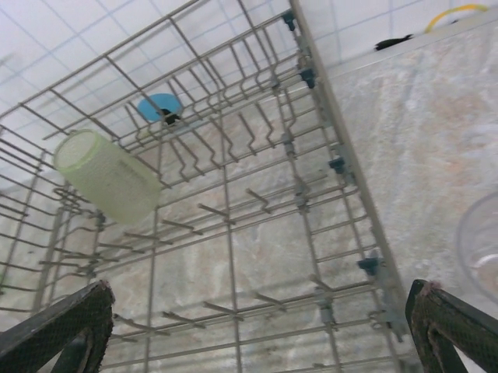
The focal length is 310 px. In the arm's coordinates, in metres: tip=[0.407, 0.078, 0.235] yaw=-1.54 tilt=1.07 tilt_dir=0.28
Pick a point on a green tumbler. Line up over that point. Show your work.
Green tumbler: pixel (105, 175)
Spot straight below the gripper: (365, 347)
Gap right in the picture ≈ -0.221 m
Gap up in the picture ≈ 0.165 m
Picture right, in the arm's axes = (cos(yaw), sin(yaw)) = (cos(-1.54), sin(-1.54)) = (0.031, -1.000)
Picture up, in the arm's axes = (-sin(yaw), cos(yaw)) = (1.000, 0.031)
Move = gap right × picture right + gap up × picture up = -0.221 × (0.031, -1.000) + 0.165 × (1.000, 0.031) = (0.158, 0.226) m
Goal = tip + move = (0.407, 0.078) + (0.158, 0.226) = (0.565, 0.304) m
Distance to move = √(0.158² + 0.226²) = 0.276 m
Already lined up (within 0.02 m)? 0.276 ≥ 0.02, so no
